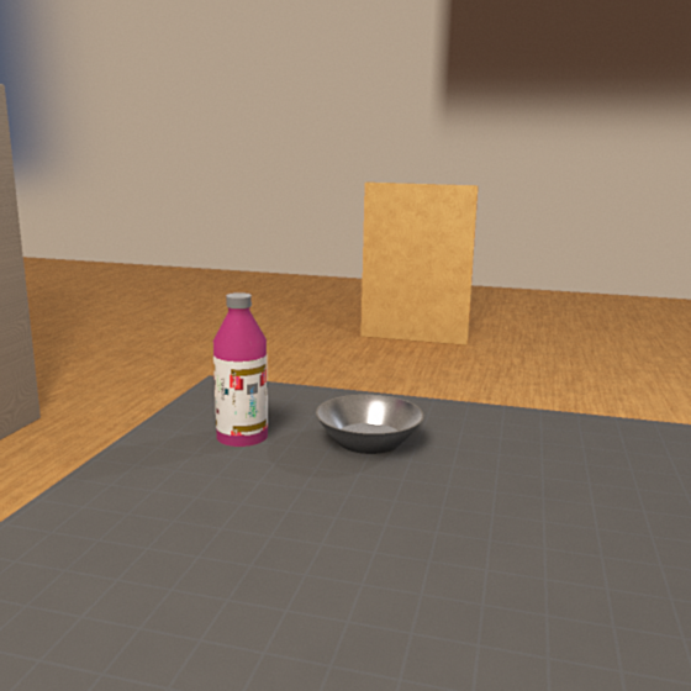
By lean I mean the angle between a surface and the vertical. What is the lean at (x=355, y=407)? 36°
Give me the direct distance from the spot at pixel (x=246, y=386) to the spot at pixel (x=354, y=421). 0.16 meters
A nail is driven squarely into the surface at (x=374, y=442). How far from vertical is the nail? 54°
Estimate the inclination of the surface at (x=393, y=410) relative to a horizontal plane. 54°
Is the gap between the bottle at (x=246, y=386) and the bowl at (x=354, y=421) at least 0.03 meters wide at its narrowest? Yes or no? yes
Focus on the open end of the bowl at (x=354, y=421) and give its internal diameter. 0.13 meters
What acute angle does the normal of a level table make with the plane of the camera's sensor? 16°
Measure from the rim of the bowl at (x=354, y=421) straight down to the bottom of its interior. 0.03 meters
